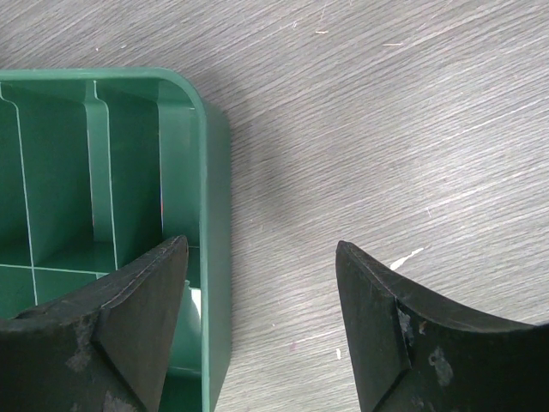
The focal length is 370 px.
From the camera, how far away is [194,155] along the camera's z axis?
27.6 cm

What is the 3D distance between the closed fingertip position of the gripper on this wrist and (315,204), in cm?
12.7

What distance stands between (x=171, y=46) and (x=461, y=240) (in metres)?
0.25

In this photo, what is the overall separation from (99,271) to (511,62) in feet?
0.96

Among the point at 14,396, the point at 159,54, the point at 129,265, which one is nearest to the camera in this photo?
the point at 14,396

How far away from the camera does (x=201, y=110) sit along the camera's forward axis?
7.23 inches

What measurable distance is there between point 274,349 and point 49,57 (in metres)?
0.29

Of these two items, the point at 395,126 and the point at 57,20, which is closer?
the point at 395,126

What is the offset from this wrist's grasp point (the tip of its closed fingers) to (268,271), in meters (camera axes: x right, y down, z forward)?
(0.001, 0.033, 0.134)

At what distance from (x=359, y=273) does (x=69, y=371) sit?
80 mm

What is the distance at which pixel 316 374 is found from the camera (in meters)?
0.29

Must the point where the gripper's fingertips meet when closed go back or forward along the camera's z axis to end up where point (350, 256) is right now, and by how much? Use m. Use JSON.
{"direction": "back", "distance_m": 0.024}

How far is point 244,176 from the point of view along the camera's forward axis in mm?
274

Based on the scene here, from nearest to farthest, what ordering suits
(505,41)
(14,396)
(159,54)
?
(14,396), (505,41), (159,54)

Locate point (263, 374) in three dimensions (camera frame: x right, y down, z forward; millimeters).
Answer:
(-9, 136, 298)

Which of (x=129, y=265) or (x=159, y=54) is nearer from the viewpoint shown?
(x=129, y=265)

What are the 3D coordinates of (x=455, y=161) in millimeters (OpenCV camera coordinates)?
(122, -30, 252)

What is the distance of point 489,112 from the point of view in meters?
0.24

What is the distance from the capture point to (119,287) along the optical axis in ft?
0.30

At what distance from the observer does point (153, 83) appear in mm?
199

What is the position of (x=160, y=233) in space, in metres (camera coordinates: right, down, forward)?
(-0.089, 0.021, 0.287)

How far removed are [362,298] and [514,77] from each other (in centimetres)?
21.2

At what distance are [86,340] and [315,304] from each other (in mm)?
229

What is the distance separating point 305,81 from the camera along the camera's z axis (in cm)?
25.7

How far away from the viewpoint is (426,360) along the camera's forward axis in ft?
0.22

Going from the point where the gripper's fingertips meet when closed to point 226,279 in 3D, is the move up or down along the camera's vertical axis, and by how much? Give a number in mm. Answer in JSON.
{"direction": "down", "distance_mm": 35}

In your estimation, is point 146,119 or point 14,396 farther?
point 146,119
